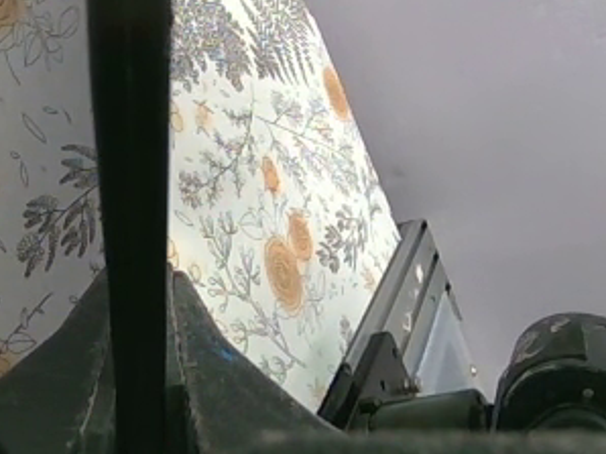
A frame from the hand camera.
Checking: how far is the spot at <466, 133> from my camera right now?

663 millimeters

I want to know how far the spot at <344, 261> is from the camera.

503 millimeters

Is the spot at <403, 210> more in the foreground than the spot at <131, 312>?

no

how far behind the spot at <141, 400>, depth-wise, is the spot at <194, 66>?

295 millimeters

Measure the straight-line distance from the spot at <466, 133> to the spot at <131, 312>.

606 millimeters

